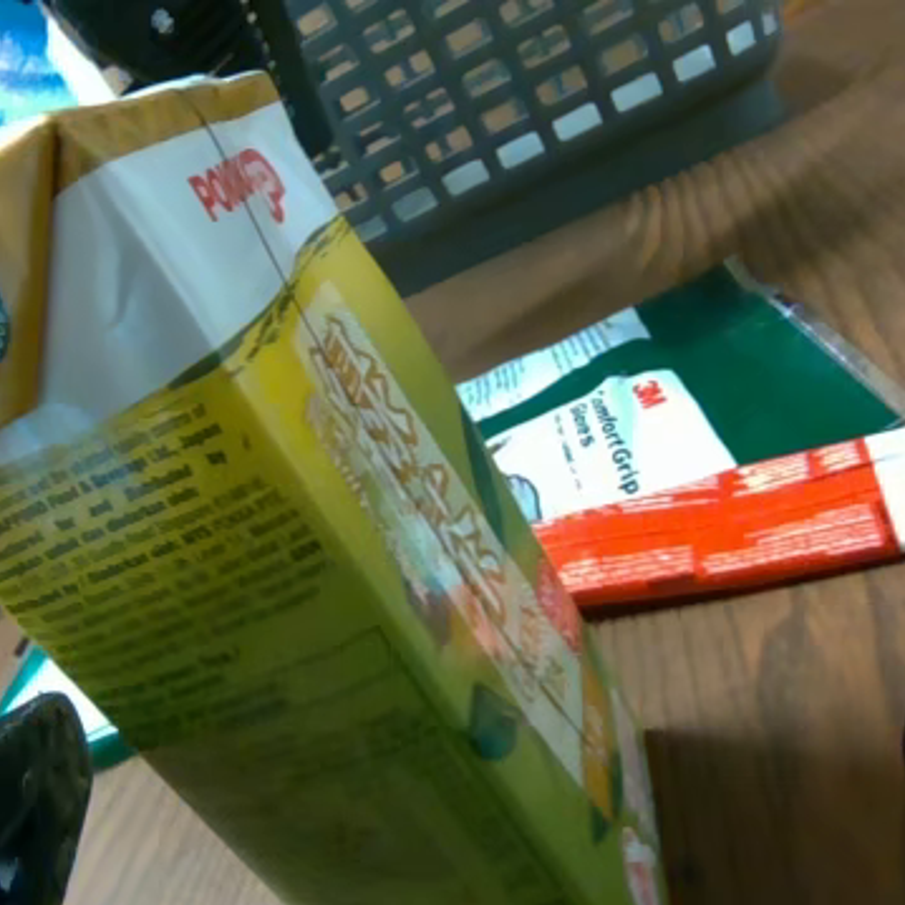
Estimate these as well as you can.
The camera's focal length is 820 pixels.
Query: Compute the distance from the fingertips to the carton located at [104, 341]. [inches]
Result: 2.3
